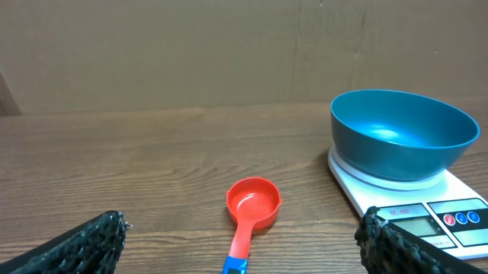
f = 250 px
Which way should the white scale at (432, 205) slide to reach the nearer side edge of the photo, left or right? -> Right.
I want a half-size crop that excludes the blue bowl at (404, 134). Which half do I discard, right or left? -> Right.
